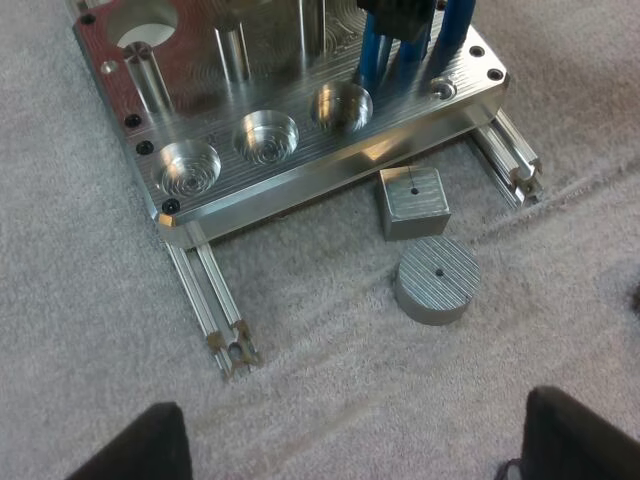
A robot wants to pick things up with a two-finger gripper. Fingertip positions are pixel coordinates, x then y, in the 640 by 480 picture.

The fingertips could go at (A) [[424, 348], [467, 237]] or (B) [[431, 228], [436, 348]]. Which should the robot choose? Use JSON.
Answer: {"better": "A", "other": "blocked"}

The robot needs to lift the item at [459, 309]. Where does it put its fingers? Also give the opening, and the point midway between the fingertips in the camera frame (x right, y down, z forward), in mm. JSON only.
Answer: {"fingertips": [[381, 265], [487, 307]], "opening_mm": 71, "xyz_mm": [65, 22, 389]}

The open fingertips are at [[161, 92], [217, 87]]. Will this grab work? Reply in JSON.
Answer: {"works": false, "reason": "finger_hits_object"}

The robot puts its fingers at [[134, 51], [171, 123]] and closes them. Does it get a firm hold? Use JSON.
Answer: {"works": true}

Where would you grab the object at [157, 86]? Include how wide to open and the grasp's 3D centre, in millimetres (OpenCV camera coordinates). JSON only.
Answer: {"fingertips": [[120, 97], [181, 77]], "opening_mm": 39, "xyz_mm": [-111, -101, 377]}

